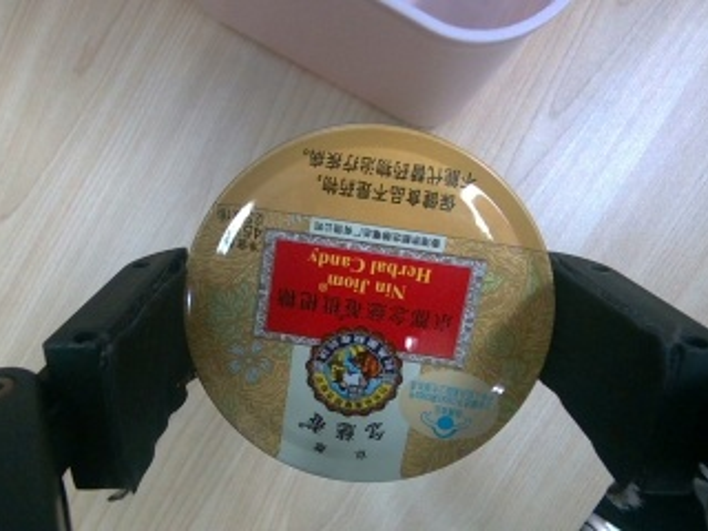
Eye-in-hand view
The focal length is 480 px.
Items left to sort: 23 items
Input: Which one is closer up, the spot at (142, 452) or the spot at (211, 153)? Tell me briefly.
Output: The spot at (142, 452) is nearer.
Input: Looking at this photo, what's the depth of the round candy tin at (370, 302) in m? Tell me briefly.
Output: I'd estimate 0.087 m.
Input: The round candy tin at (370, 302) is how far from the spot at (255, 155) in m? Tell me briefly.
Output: I'd say 0.181 m.
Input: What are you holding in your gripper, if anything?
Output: A round gold candy tin
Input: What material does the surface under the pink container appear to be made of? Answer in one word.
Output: Wood
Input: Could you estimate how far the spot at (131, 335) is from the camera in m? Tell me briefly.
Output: It's 0.068 m away.
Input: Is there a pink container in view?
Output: Yes, near the top.
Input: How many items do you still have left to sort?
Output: There are 23 items left to sort.
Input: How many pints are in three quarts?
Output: There are six pints in three quarts.
